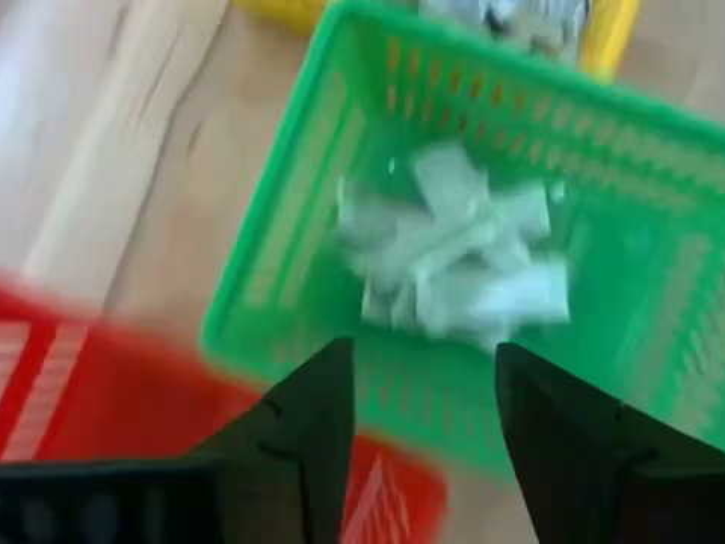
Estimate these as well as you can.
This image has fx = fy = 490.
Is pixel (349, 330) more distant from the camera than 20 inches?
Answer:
no
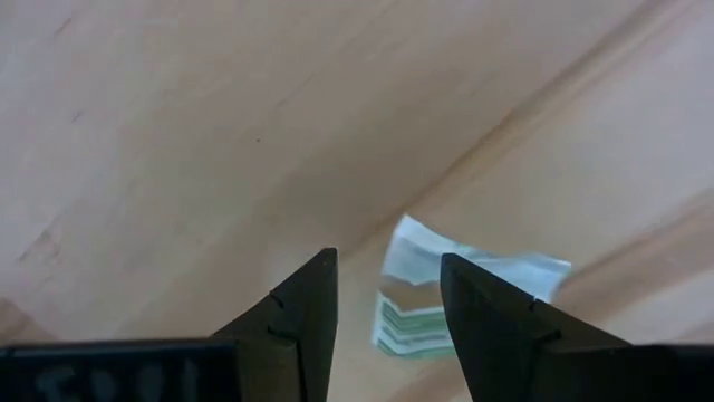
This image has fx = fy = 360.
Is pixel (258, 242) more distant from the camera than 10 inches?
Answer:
no
